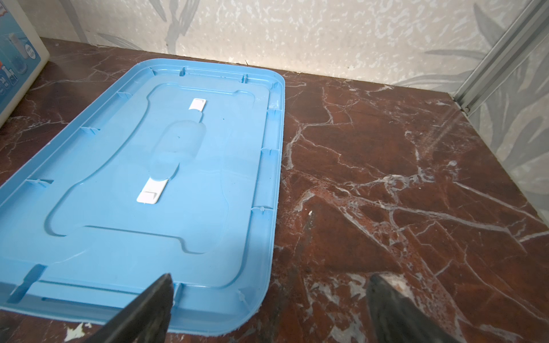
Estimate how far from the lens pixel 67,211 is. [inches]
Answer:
6.9
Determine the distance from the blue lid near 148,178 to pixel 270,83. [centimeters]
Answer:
23.2
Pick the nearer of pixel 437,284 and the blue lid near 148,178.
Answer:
pixel 437,284
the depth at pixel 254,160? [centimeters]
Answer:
22.4
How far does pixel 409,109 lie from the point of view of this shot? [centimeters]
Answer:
31.5
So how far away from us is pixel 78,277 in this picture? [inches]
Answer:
5.7
